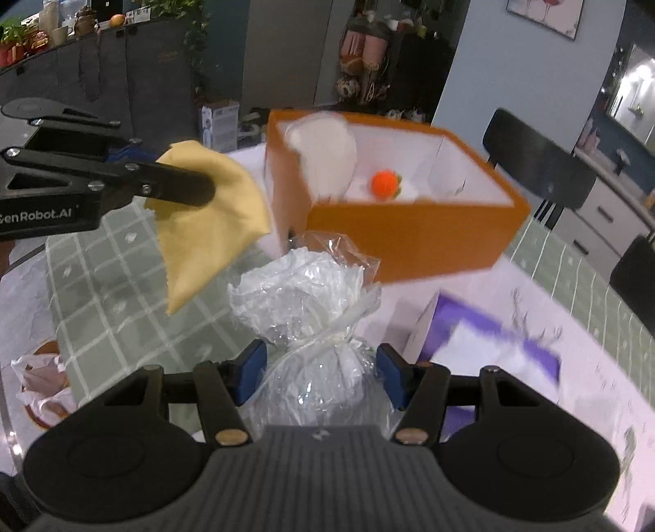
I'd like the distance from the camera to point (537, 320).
353mm
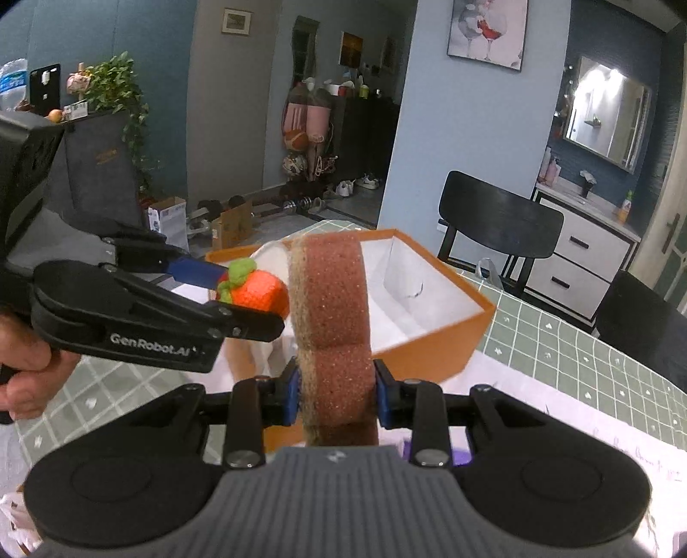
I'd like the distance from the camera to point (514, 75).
1277mm
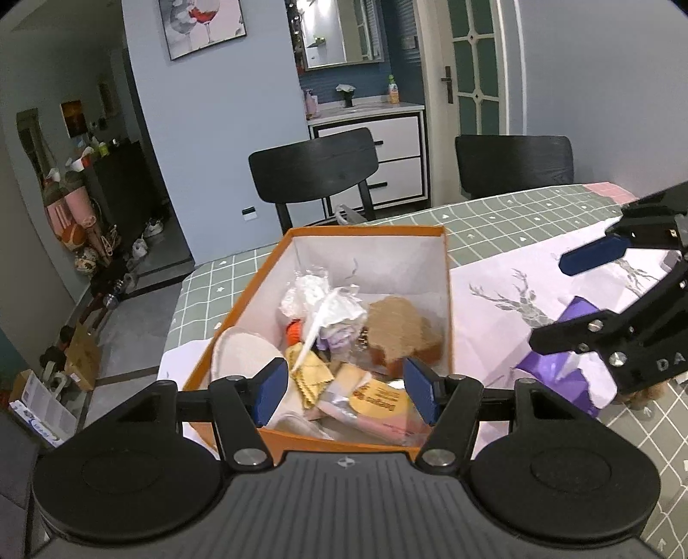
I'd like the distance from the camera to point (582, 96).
741mm
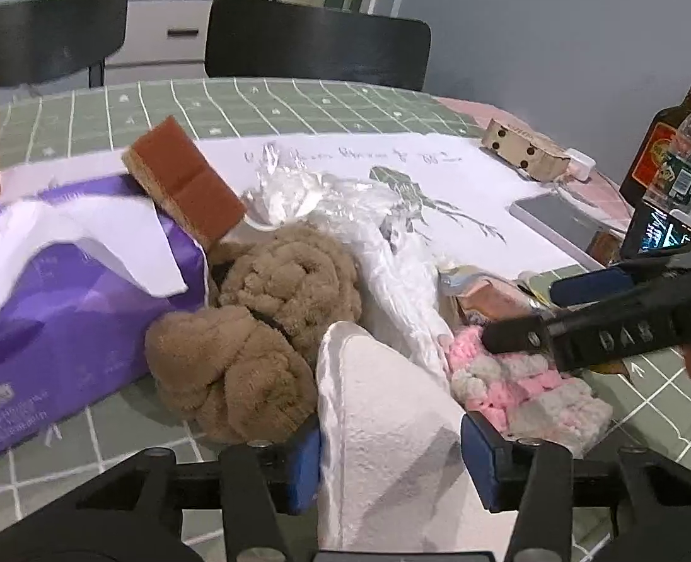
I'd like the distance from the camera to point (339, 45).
749mm
